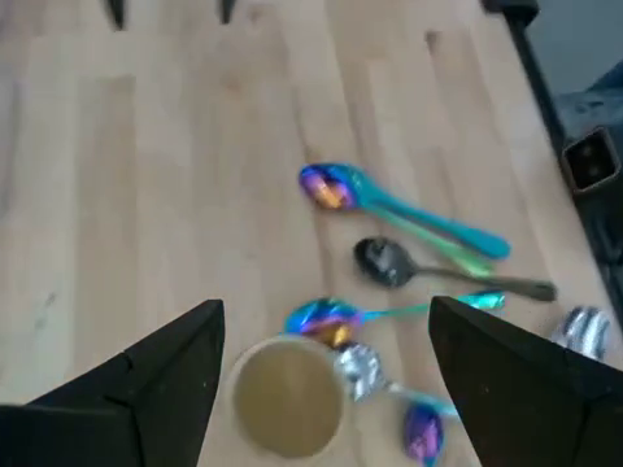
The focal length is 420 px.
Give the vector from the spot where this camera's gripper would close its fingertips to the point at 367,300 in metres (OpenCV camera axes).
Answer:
(0.040, 0.032, 0.217)

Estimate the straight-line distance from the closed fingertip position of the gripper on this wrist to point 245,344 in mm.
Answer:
208

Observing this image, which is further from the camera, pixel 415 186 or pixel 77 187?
pixel 415 186

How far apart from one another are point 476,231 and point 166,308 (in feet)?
0.83

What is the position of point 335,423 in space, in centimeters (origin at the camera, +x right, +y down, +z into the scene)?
(1.1, 8.7, 19.2)

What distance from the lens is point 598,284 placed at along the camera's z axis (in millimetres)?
360

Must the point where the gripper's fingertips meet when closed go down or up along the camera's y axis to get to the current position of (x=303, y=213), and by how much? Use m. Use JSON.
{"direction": "up", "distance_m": 0.036}

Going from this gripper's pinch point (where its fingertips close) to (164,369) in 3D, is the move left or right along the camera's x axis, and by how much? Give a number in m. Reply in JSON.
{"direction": "left", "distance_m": 0.027}

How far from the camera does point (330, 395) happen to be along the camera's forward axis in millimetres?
196

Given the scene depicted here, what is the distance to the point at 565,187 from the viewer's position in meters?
0.39

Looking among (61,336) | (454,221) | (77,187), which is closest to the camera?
(61,336)

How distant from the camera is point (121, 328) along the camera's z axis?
0.29 metres

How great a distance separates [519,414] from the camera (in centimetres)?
7.3

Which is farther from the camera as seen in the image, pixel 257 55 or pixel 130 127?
pixel 257 55

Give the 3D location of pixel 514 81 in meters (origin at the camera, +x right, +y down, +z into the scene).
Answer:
(0.198, -0.149, 0.423)

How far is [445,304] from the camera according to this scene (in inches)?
4.00

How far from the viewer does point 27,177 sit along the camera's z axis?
1.048ft

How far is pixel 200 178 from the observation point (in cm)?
34.0

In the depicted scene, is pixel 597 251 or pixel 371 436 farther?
pixel 597 251

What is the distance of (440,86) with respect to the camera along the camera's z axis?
0.41m

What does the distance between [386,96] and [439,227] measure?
0.13 metres

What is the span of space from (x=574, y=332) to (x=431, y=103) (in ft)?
0.74

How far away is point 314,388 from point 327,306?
0.380 feet

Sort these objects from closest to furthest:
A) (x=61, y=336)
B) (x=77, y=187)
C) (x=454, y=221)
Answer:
1. (x=61, y=336)
2. (x=77, y=187)
3. (x=454, y=221)

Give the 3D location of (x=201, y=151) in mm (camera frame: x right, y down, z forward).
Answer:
(-93, -69, 349)

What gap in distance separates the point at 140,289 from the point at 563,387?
0.29 metres

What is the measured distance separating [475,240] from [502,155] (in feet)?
0.31
